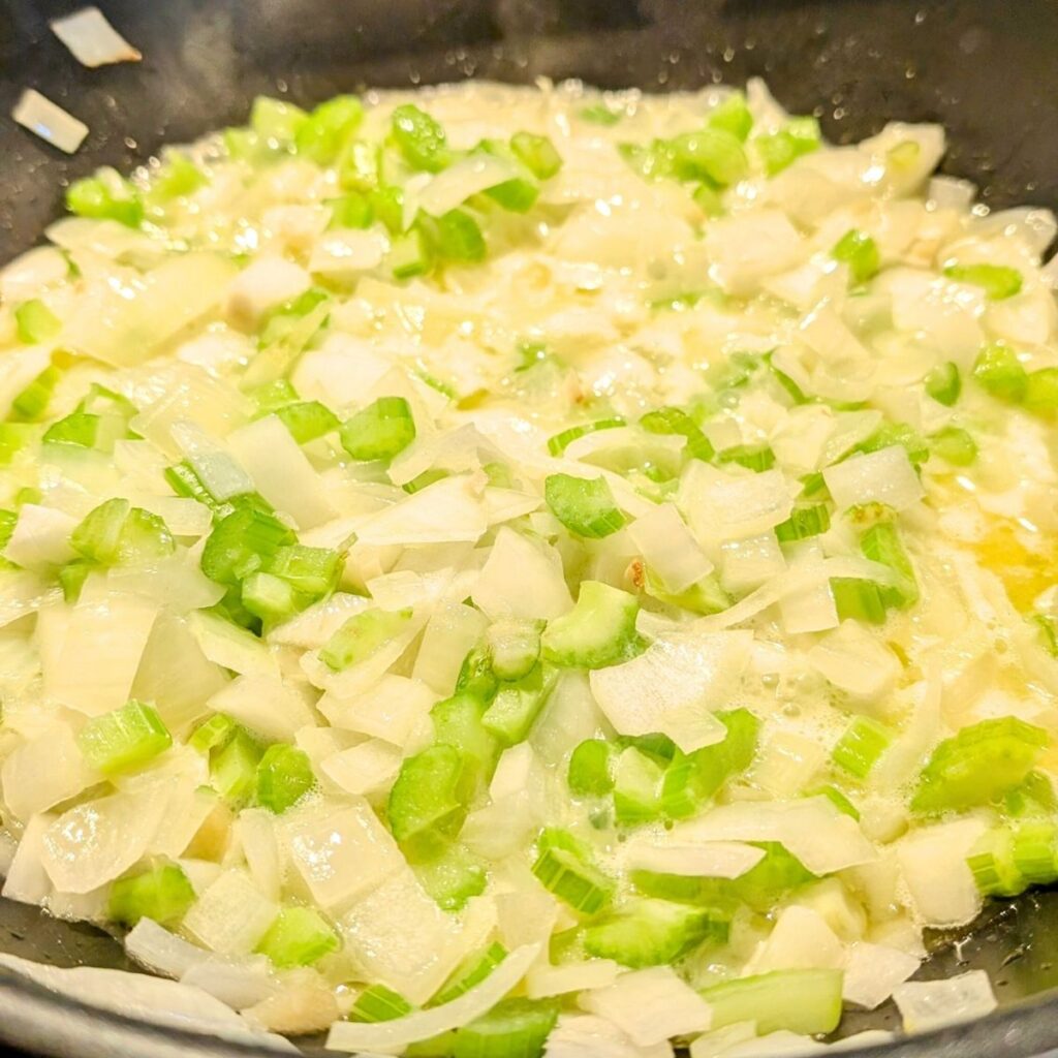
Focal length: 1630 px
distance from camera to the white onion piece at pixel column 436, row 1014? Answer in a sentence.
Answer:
The z-distance from the camera to the white onion piece at pixel column 436, row 1014 is 192 millimeters.
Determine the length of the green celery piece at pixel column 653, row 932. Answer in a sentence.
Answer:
A ruler laid along the green celery piece at pixel column 653, row 932 would read about 18 millimeters.
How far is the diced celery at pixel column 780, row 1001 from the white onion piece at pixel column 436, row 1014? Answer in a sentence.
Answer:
Measured point to point, the diced celery at pixel column 780, row 1001 and the white onion piece at pixel column 436, row 1014 are 41 millimeters apart.
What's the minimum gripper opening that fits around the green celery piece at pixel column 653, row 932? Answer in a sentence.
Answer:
The width of the green celery piece at pixel column 653, row 932 is 8 millimeters.
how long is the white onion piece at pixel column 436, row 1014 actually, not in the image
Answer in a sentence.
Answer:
Tip to tip, the white onion piece at pixel column 436, row 1014 measures about 27 millimeters.
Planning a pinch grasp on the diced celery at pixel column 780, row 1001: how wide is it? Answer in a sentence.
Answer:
The real-world width of the diced celery at pixel column 780, row 1001 is close to 7 millimeters.
